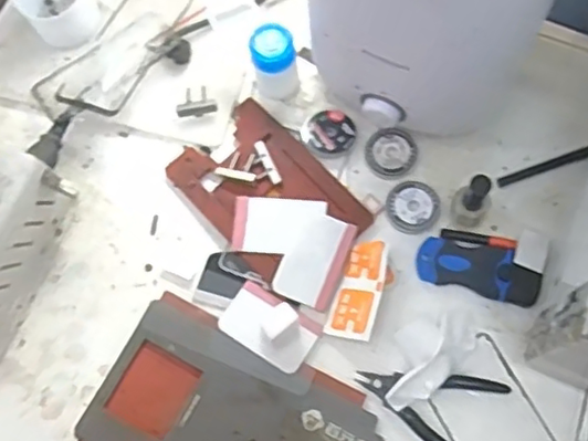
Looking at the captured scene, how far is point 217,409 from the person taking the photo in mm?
570

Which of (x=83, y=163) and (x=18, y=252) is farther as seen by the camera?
(x=83, y=163)

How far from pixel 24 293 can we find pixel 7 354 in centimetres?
5.4

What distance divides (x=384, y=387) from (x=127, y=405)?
214 mm

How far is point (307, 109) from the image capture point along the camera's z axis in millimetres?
662

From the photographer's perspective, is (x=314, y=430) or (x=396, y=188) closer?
(x=314, y=430)

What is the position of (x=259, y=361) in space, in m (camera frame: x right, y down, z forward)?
(-0.029, 0.118, 0.578)

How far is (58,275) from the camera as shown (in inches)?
24.59

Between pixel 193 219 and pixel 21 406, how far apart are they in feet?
0.703

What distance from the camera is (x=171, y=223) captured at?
2.068 feet

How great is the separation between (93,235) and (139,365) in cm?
12.7

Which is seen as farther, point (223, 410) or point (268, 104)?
point (268, 104)

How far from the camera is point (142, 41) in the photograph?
0.663 m

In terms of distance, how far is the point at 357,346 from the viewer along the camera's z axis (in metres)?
0.585

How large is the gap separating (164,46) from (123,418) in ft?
1.105

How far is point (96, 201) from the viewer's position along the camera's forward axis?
644 mm

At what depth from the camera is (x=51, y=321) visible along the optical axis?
2.017 feet

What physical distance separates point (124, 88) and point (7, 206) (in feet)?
0.489

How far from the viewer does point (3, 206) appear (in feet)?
1.849

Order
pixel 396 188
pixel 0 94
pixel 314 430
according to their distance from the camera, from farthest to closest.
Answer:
pixel 0 94, pixel 396 188, pixel 314 430

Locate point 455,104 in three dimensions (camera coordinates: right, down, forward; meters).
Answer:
(0.136, -0.098, 0.579)

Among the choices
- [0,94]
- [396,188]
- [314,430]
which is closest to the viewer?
[314,430]

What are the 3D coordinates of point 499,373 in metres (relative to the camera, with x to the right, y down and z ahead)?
(0.171, 0.127, 0.572)
